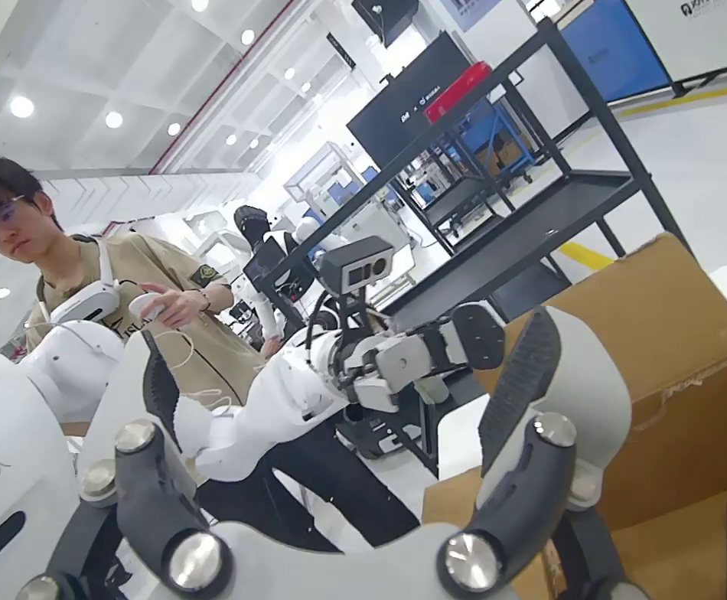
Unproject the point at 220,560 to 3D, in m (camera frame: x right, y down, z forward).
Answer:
(-0.023, 0.042, 0.059)

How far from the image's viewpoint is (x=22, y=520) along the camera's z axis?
303 mm

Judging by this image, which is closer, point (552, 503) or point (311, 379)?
point (552, 503)

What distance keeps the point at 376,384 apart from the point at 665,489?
12.91 inches

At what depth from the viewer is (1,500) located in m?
0.285

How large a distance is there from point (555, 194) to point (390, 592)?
105.1 centimetres

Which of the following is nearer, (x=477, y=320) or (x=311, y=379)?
(x=477, y=320)

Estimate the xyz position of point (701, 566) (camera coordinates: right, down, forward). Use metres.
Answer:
(0.315, 0.250, 0.327)

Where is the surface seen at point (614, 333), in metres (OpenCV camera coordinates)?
(0.236, 0.033, 0.348)

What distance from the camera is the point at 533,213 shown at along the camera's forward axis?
0.934 m

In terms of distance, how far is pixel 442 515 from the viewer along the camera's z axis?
38.6cm

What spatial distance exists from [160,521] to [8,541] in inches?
15.22

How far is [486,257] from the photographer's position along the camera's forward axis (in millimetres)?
913

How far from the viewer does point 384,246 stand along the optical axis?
353 millimetres

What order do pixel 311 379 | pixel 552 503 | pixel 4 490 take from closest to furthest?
pixel 552 503, pixel 4 490, pixel 311 379

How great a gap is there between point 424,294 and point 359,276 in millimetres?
701

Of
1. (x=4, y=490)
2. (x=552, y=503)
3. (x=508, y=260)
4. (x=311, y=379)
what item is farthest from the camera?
(x=508, y=260)

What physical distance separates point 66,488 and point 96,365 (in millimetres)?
163

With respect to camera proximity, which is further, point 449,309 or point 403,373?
point 449,309

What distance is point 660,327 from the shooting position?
1.083 feet

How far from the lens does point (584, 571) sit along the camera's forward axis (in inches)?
2.75

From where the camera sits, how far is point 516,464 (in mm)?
71

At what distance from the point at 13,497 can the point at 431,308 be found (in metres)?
0.753
